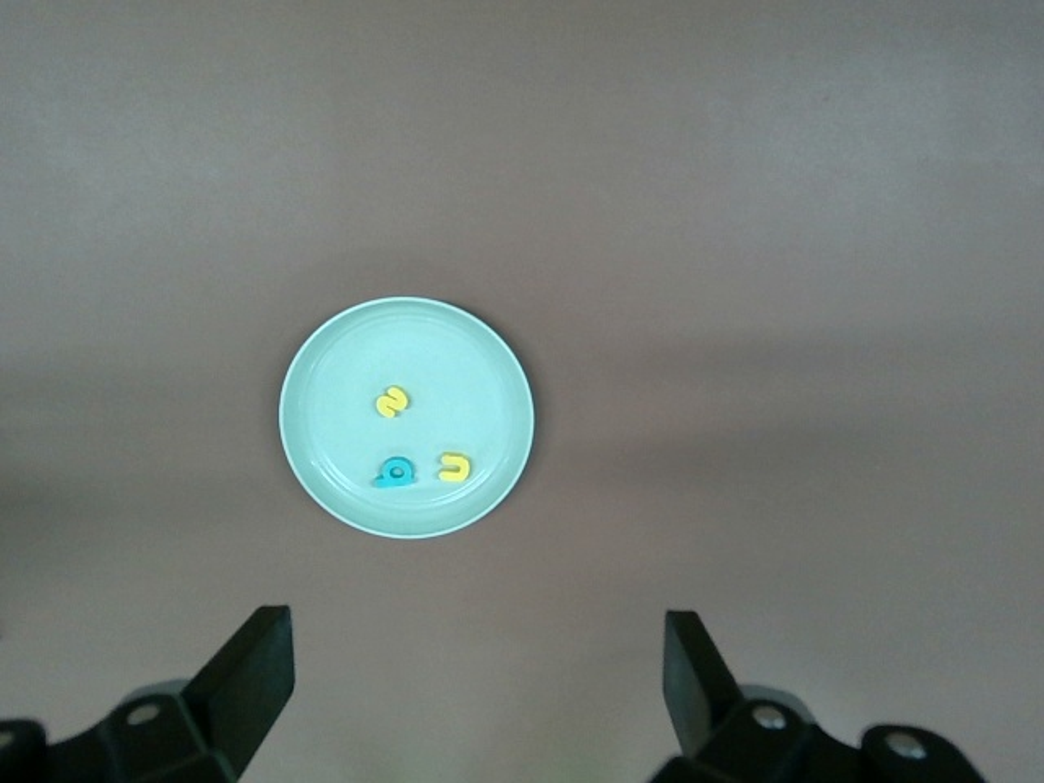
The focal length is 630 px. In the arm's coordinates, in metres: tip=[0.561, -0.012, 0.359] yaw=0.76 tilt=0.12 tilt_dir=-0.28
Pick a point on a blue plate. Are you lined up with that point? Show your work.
Blue plate: pixel (408, 398)
Going straight down, the gripper lands at: (480, 370)
Error right in the picture ≈ -0.058 m
Error up in the picture ≈ -0.022 m
Picture right, in the arm's axes = (cos(yaw), sin(yaw)) = (cos(0.76), sin(0.76)) = (0.725, 0.689)
Picture up, in the arm's axes = (-sin(yaw), cos(yaw)) = (-0.689, 0.725)
Move = error right × picture right + error up × picture up = -0.058 × (0.725, 0.689) + (-0.022) × (-0.689, 0.725) = (-0.027, -0.056) m
Goal = tip + move = (0.561, -0.012) + (-0.027, -0.056) = (0.534, -0.068) m
Length of the move = √((-0.027)² + (-0.056)²) = 0.062 m
Lined up (within 0.02 m)? 0.062 ≥ 0.02, so no
